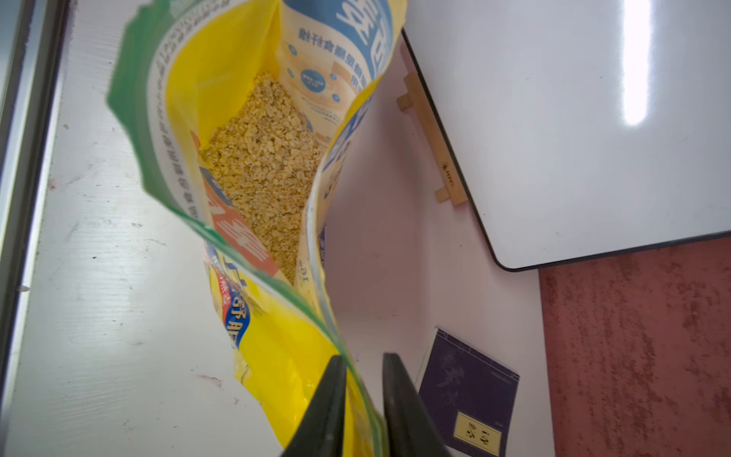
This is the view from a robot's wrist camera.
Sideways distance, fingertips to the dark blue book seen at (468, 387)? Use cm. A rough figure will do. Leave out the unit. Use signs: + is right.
+16
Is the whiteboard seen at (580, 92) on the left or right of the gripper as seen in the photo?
right
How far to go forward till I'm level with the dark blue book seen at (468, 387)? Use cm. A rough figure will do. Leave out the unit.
19
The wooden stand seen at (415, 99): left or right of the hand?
right
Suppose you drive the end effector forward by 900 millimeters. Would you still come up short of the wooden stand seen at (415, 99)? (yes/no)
No
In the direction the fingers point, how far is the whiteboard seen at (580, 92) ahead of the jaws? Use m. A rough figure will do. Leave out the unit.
0.26
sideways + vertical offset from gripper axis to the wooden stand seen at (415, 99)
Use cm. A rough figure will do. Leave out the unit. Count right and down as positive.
+7, -7
